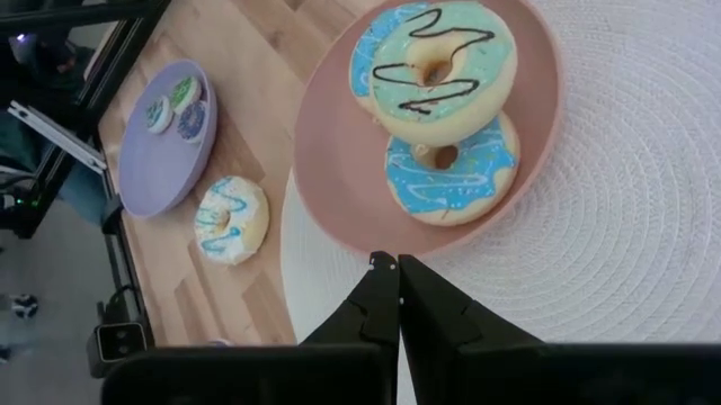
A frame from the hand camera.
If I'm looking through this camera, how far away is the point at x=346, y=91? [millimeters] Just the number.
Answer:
298
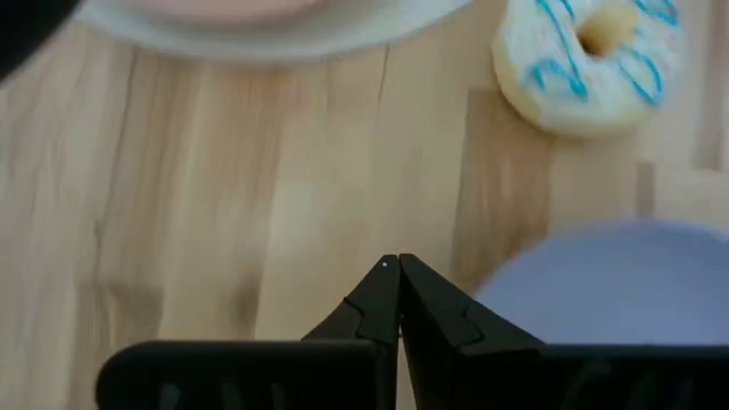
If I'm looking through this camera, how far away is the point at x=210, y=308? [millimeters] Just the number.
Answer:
168
